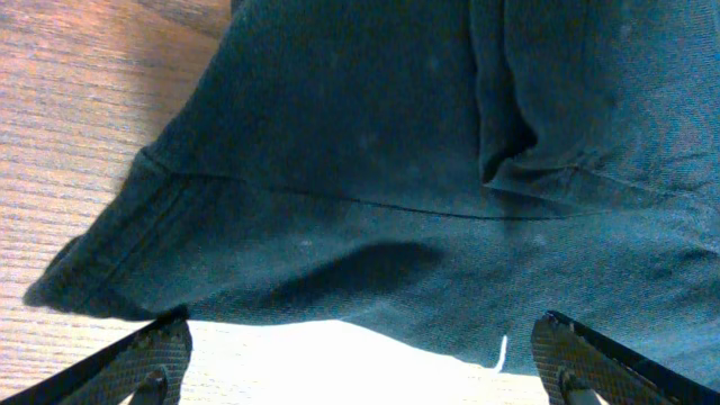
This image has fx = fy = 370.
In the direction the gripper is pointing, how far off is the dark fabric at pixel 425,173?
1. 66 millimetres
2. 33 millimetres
2
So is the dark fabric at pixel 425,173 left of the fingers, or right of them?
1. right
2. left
1
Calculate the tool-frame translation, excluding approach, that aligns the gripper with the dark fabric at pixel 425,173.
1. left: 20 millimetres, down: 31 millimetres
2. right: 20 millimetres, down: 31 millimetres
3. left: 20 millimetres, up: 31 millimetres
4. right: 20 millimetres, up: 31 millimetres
4
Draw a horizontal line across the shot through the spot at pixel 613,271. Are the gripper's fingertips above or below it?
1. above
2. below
2
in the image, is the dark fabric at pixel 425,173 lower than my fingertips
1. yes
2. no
2
